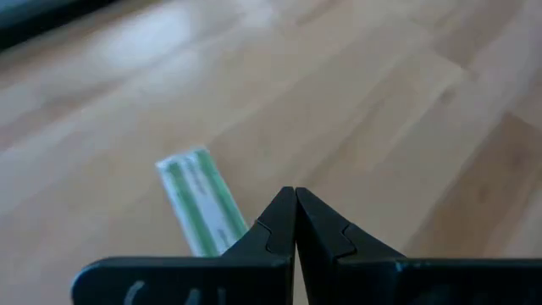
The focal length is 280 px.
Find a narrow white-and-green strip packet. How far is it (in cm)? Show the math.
Position in the image: (206, 208)
Opposite edges: (176, 214), (228, 190)
Apparent size = √((228 - 176)² + (214 - 190)²) = 57 px
True size ≈ 3.5 cm
Depth = focal length · true size / apparent size = 280 · 3.5 / 57 = 17.2 cm
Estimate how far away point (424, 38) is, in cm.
25.8
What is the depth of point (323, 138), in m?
0.199
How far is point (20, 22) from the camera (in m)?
0.226
